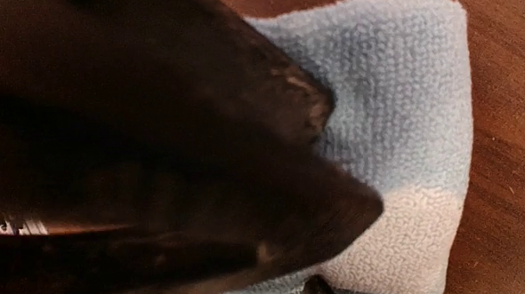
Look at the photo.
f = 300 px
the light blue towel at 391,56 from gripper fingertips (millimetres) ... 83
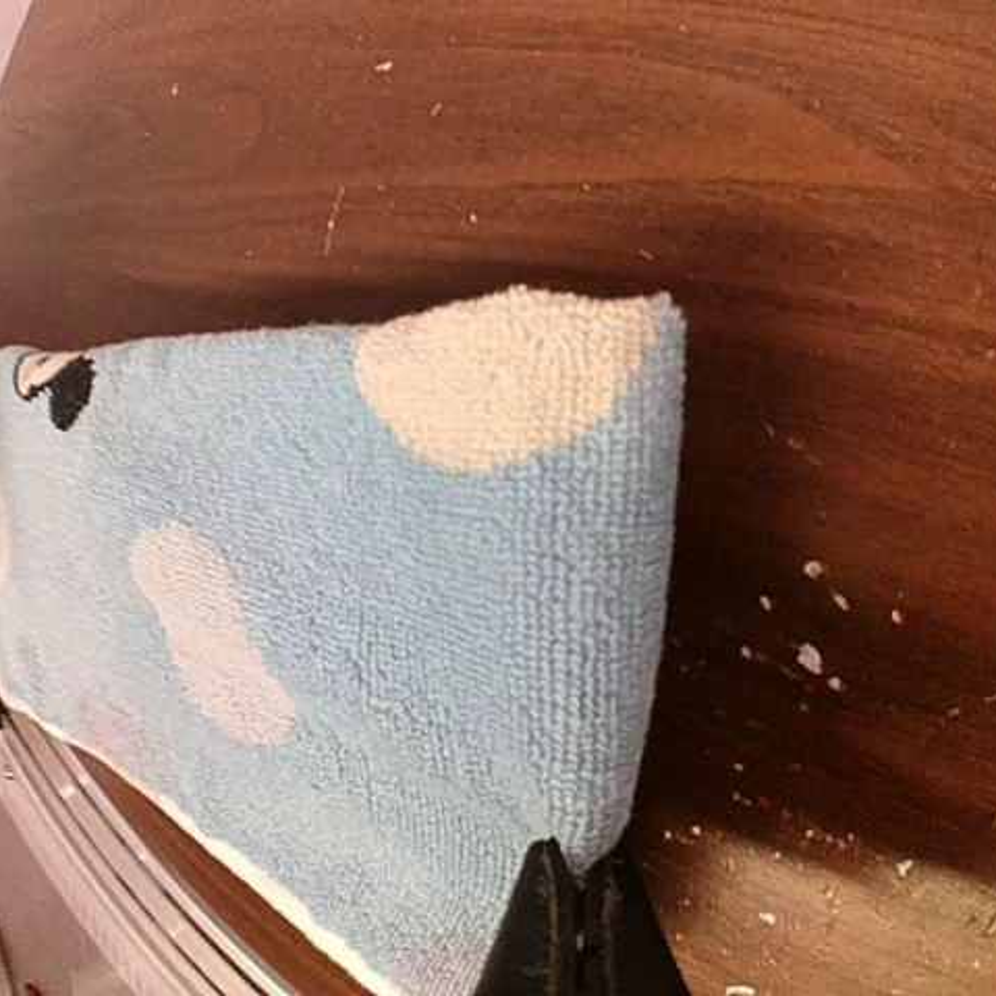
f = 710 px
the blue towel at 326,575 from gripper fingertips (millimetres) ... 58
